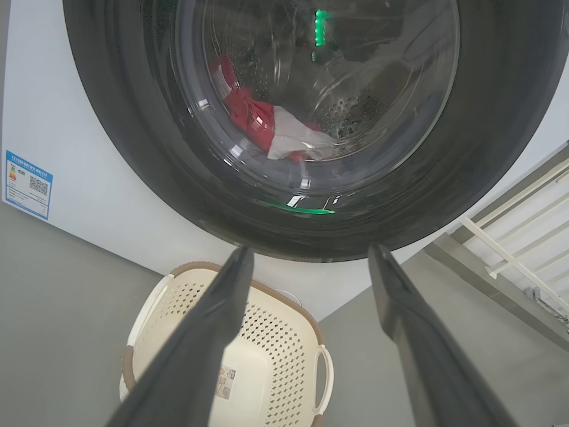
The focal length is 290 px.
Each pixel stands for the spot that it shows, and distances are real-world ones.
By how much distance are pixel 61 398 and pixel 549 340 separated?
85.32 inches

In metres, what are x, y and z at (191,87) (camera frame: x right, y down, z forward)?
(-0.113, -0.154, 0.357)

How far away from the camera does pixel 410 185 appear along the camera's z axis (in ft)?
1.142

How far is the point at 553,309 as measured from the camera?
1502mm

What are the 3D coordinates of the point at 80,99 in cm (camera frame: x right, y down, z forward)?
(-25.2, -14.1, 36.6)

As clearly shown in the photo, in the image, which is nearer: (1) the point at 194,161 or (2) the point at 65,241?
(1) the point at 194,161

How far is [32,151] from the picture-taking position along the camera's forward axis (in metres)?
0.427

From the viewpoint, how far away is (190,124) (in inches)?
14.07

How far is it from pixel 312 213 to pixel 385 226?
0.329 ft

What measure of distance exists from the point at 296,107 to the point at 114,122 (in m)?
0.248

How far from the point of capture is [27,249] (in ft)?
1.623

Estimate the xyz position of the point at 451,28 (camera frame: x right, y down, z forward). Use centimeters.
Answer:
(17.2, -19.2, 27.4)

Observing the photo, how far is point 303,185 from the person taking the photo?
41.9 cm

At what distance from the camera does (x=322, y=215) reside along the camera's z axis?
0.394m

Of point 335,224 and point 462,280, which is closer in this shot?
point 335,224

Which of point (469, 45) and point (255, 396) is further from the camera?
point (255, 396)

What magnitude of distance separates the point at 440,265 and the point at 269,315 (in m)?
1.121

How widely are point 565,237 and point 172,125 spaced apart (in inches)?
68.49

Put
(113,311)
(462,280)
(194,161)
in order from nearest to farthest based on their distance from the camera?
(194,161) → (113,311) → (462,280)

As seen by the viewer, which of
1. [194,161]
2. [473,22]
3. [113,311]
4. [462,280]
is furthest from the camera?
[462,280]

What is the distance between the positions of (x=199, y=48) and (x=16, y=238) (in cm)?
44.1

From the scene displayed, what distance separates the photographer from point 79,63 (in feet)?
1.009

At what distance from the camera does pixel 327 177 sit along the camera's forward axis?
0.419 metres
